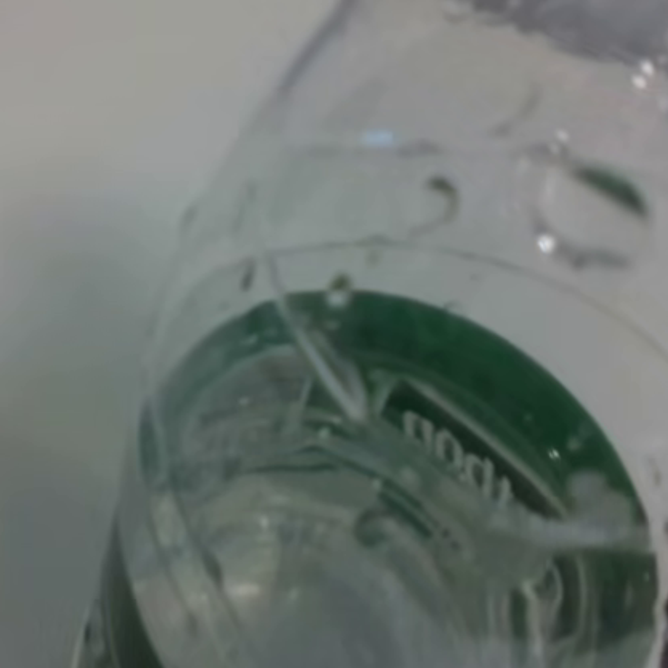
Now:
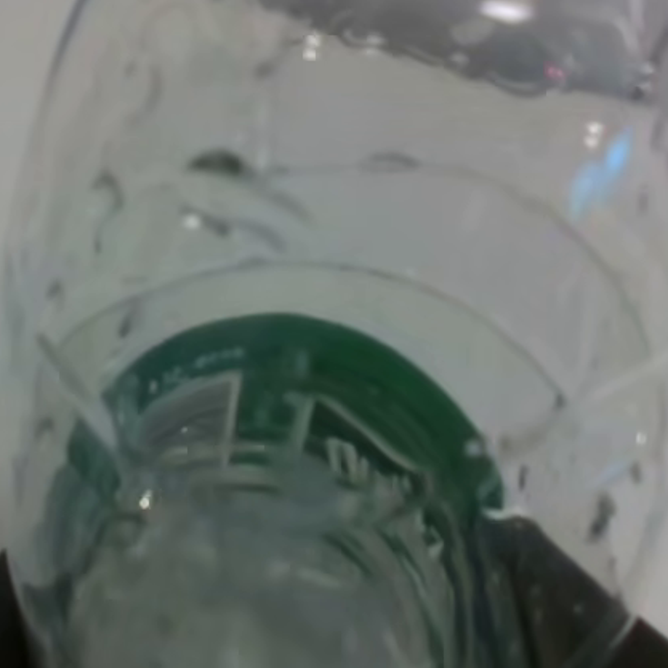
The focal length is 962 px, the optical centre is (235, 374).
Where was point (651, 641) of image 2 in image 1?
on the gripper
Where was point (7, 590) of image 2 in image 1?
on the gripper
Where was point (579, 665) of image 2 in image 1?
on the gripper
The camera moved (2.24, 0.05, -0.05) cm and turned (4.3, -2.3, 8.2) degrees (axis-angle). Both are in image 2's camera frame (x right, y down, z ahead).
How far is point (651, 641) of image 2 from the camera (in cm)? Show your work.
Match in image 1: it moves with the camera, so can't triangulate
Depth ≈ 8.7 cm
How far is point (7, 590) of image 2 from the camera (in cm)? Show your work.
Match in image 1: it moves with the camera, so can't triangulate
Depth ≈ 9.9 cm
